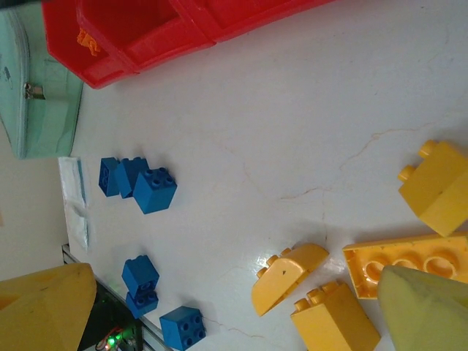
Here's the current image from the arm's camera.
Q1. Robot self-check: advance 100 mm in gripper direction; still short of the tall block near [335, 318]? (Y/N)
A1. N

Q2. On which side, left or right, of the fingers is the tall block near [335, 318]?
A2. right

